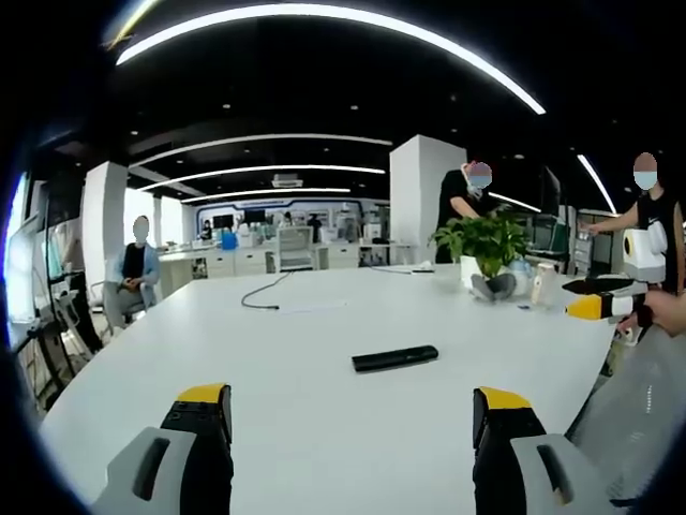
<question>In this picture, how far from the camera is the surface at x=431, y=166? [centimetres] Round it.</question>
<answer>295 centimetres</answer>
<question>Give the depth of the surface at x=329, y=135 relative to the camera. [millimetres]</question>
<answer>3106 millimetres</answer>
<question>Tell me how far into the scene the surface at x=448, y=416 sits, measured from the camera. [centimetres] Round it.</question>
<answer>23 centimetres</answer>
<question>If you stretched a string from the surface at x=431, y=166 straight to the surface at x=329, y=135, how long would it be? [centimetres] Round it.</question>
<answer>167 centimetres</answer>
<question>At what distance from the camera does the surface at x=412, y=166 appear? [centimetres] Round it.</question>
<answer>311 centimetres</answer>
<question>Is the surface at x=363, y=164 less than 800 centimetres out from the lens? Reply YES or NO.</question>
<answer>YES</answer>
